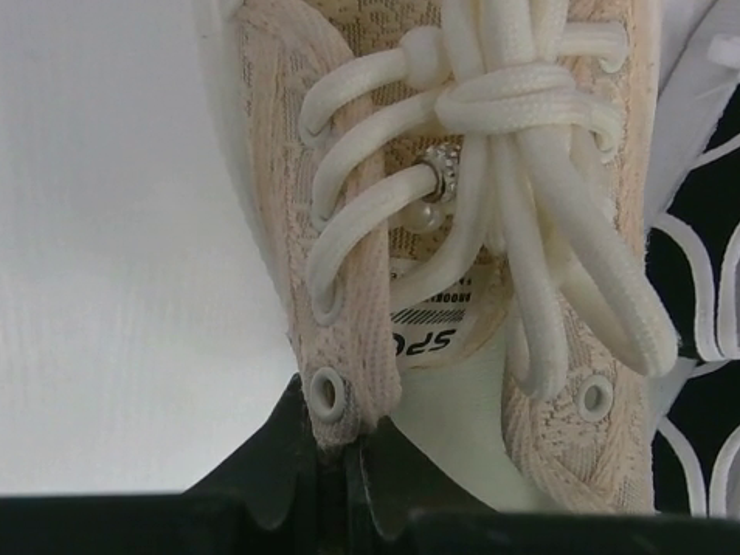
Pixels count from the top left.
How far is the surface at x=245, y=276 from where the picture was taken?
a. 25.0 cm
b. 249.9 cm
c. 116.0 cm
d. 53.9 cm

a

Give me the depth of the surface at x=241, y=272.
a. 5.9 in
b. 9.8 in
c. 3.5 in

b

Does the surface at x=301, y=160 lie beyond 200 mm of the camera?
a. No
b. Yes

a

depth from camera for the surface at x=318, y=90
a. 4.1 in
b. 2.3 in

a

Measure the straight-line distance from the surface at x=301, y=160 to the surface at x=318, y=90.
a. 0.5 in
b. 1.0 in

a

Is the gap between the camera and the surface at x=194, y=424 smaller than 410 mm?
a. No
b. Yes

b

